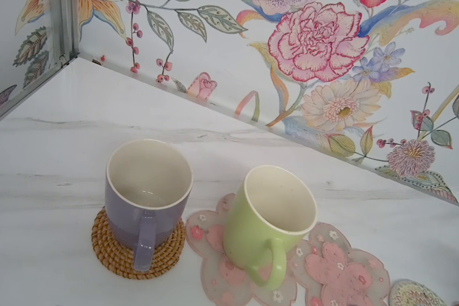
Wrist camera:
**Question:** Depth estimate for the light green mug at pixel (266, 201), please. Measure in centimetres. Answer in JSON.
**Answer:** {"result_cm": 34.4}

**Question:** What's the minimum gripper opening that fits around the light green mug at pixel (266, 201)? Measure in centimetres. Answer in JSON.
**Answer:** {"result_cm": 7.4}

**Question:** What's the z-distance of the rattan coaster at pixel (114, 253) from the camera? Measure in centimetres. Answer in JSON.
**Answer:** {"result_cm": 30.6}

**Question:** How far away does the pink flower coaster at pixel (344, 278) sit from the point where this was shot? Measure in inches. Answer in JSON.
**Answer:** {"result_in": 14.8}

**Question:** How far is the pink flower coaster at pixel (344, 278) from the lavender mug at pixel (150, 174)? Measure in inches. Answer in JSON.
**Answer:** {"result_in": 11.4}

